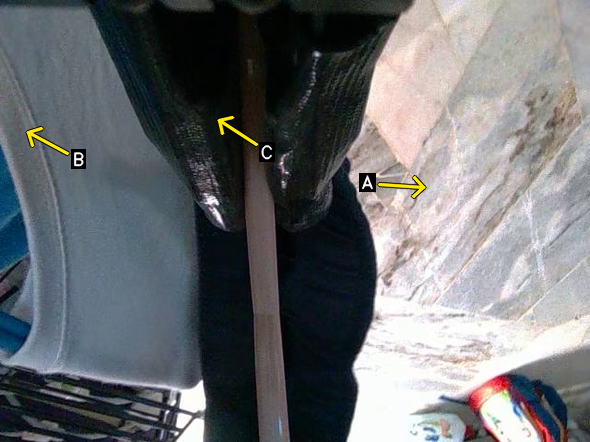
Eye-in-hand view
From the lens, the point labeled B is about 6 inches away.
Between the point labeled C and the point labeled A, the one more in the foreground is the point labeled C.
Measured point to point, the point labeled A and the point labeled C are 40 inches apart.
